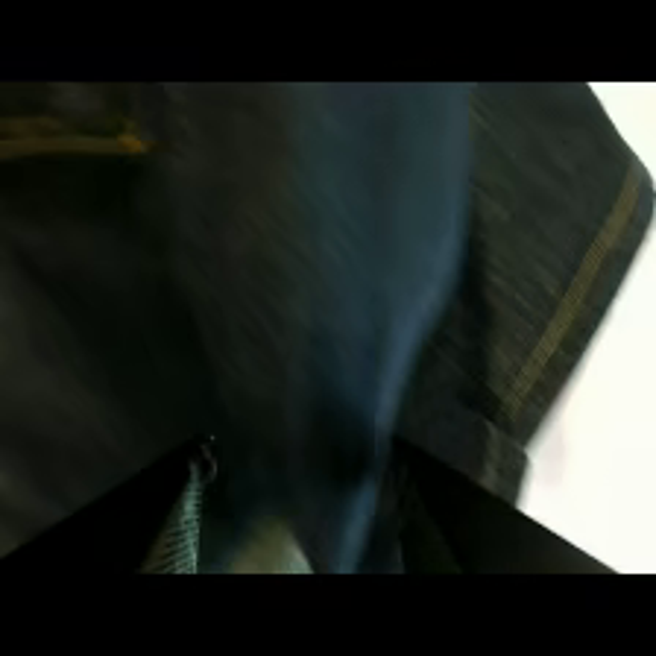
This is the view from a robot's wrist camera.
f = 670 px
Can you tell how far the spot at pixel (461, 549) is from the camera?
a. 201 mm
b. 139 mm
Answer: b
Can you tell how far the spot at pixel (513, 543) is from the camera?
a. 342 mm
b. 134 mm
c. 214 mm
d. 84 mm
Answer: b
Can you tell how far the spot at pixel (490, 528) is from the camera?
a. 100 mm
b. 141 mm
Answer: b
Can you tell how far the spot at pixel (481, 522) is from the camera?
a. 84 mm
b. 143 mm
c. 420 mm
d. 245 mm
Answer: b
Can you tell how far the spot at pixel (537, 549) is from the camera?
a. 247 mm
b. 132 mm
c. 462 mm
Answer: b
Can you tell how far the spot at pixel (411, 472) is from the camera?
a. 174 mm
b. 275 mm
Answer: a
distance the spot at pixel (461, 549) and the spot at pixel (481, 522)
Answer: 8 mm
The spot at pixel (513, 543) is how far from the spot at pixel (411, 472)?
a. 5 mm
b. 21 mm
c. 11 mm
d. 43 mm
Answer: d
